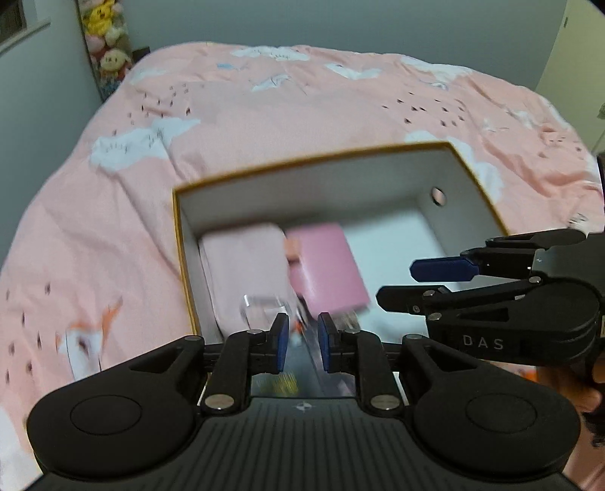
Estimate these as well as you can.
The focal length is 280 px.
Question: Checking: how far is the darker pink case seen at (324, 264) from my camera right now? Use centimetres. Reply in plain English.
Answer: It's roughly 29.4 cm from the lens.

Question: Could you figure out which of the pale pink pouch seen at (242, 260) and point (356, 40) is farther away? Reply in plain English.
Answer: Point (356, 40) is deeper.

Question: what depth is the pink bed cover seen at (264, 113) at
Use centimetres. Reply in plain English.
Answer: I'd say 35.8 cm.

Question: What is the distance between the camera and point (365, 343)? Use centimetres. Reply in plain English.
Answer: Close to 9.4 cm.

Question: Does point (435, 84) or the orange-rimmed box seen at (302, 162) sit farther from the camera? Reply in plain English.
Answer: Point (435, 84) is the more distant one.

